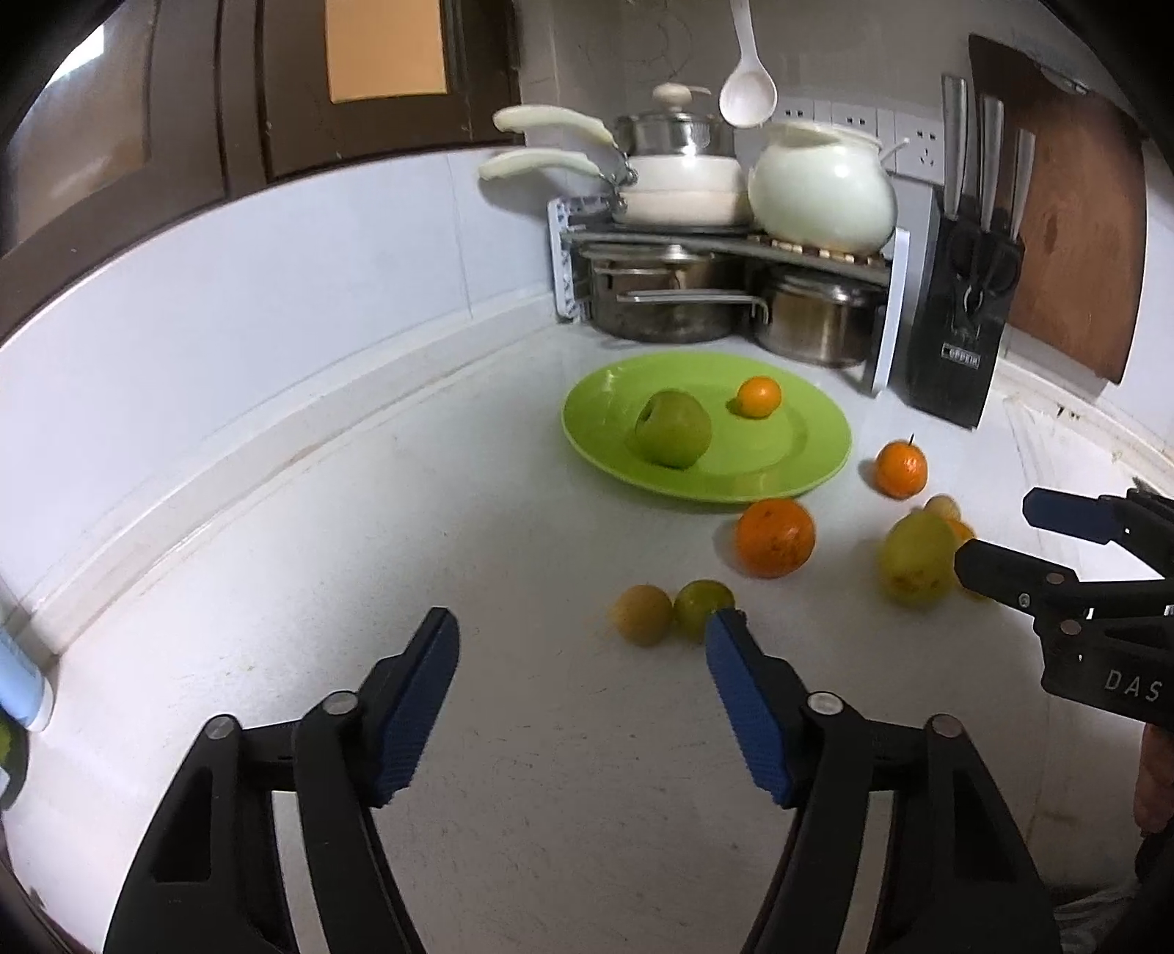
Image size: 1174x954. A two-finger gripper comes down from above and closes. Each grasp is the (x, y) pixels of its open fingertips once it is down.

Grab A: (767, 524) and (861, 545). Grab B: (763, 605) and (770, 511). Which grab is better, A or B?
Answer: B

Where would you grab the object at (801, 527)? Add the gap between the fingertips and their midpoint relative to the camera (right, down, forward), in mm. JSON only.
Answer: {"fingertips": [[719, 538], [821, 561]], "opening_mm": 59, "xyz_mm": [101, 28, 226]}

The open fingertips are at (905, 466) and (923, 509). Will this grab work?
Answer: Yes

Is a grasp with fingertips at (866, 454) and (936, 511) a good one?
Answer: Yes

